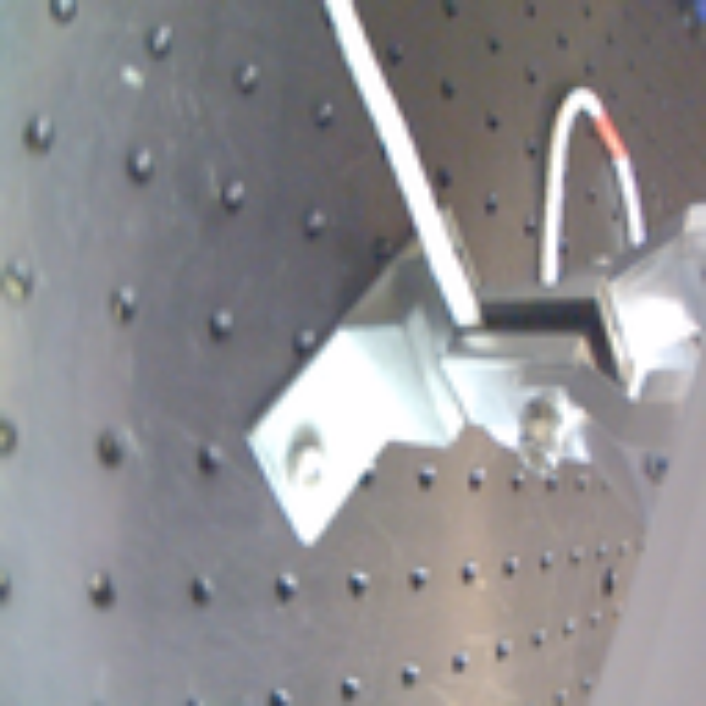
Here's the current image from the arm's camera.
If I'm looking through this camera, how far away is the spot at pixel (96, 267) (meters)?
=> Looks like 0.118 m.
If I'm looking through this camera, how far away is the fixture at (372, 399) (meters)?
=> Looks like 0.159 m.
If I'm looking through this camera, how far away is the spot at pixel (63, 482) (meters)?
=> Looks like 0.113 m.
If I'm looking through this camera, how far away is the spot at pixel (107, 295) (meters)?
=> Looks like 0.119 m.
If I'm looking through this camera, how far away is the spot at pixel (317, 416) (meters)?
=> Looks like 0.149 m.
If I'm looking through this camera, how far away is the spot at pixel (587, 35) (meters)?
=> Looks like 0.250 m.
